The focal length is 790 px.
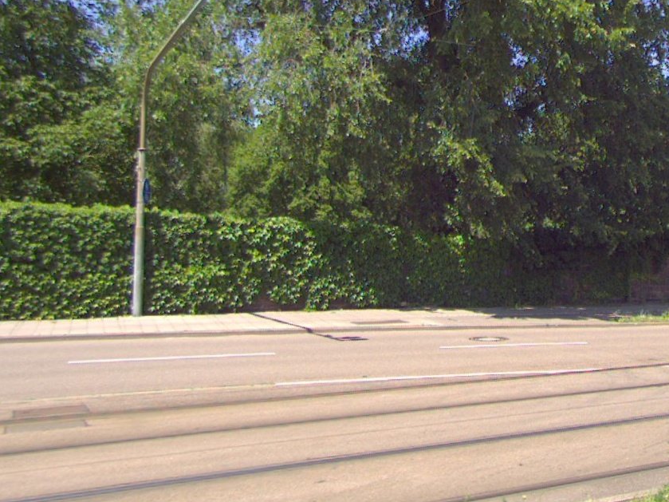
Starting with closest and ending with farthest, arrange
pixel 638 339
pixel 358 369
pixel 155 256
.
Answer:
pixel 358 369
pixel 638 339
pixel 155 256

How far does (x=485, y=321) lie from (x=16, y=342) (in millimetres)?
8928

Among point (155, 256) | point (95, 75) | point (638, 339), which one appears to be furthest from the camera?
point (95, 75)

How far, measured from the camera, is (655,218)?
2411 centimetres

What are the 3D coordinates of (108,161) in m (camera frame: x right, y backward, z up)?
(-7.08, -26.90, 2.76)

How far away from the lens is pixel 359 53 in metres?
19.7

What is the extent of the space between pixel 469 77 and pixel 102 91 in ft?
40.0

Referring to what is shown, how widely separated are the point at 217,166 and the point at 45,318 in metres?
56.8

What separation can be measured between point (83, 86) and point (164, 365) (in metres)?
16.4

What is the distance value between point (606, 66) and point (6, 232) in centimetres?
1576

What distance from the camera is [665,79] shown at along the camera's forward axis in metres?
27.1

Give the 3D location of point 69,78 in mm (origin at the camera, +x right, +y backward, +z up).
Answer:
(-9147, -29877, 5897)

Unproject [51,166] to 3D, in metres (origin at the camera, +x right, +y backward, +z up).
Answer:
(-8.47, -26.02, 2.50)

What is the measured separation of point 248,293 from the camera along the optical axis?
2022cm

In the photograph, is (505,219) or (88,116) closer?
(505,219)

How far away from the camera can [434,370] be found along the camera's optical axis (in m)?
10.4

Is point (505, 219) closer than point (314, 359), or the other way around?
point (314, 359)

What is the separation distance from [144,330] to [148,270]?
417cm

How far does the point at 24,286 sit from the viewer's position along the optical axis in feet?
60.7

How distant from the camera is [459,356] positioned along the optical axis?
1171cm

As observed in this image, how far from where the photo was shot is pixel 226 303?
66.0ft

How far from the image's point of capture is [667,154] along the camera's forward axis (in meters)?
26.1

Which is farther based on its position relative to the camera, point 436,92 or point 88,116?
point 88,116
